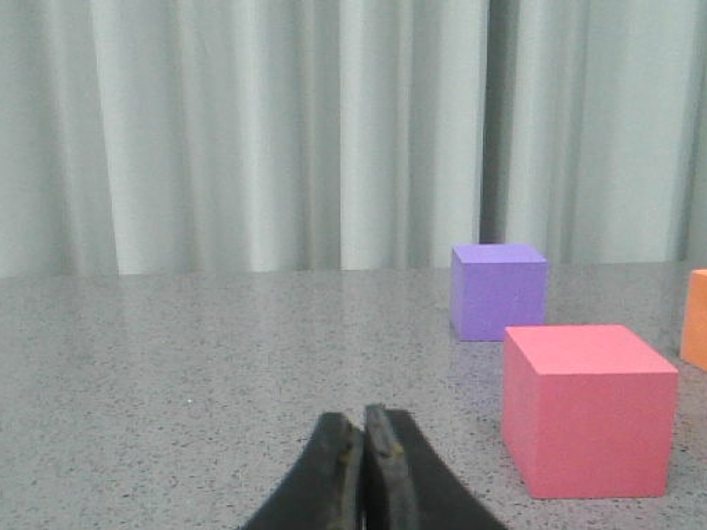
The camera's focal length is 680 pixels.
**Question:** If someone wrongly assumed the purple cube at <500, 280> and the pink-red cube at <588, 388> were equally far from the camera, would they underestimate or overestimate how big the pink-red cube at <588, 388> is compared with the purple cube at <500, 280>?
**Answer:** Overestimate

**Question:** Would the purple cube at <500, 280> lead if the purple cube at <500, 280> and the pink-red cube at <588, 388> got reeled in toward the camera together?
**Answer:** No

